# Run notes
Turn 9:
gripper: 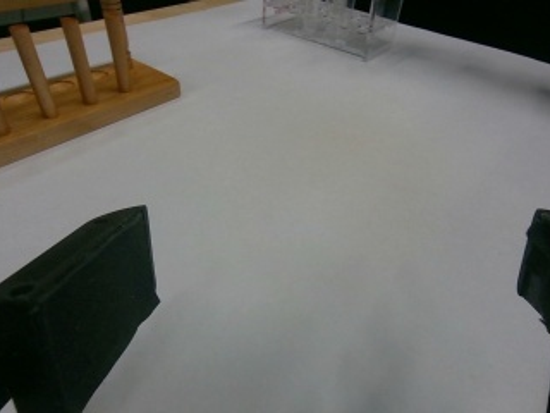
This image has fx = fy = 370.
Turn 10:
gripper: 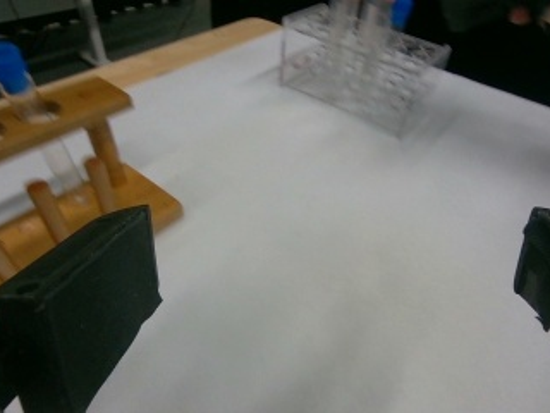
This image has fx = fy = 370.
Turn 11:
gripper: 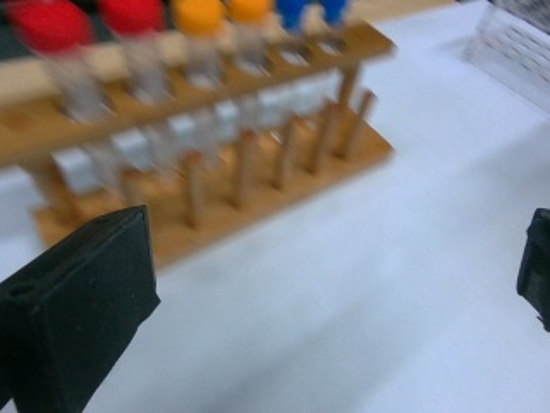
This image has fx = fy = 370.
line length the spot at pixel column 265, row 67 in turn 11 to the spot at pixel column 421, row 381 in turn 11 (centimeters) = 19
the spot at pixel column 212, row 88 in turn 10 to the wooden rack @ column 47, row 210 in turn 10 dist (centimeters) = 26
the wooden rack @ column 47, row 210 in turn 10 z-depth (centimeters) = 20
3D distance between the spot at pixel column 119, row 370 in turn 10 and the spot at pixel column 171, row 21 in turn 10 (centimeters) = 229
